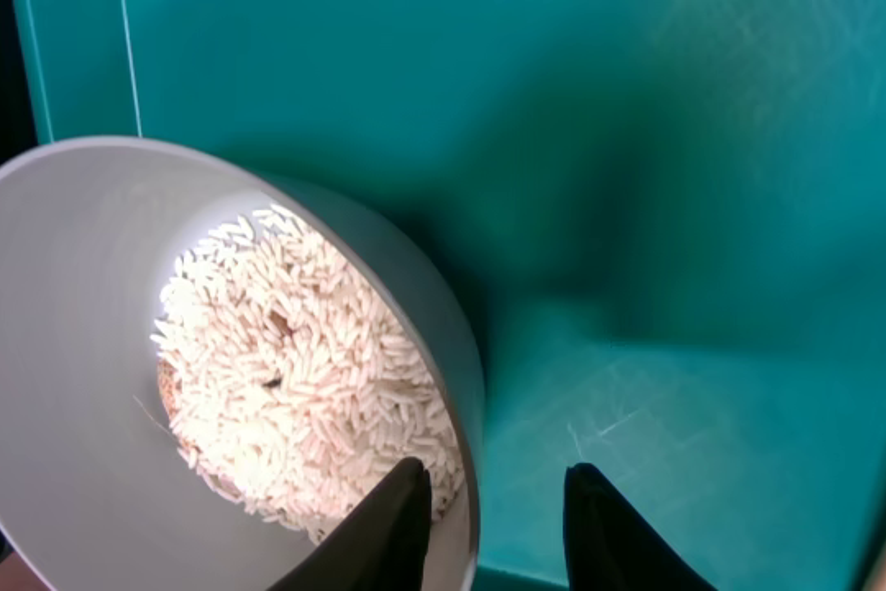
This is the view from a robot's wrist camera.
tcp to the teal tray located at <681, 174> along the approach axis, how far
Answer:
3.8 centimeters ahead.
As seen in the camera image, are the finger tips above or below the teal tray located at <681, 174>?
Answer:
The finger tips appear below the teal tray located at <681, 174> in the camera image.
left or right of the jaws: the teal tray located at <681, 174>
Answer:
It's right for the teal tray located at <681, 174>.
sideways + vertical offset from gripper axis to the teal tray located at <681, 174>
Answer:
You'd move 3.8 centimeters right and 4.7 centimeters up.
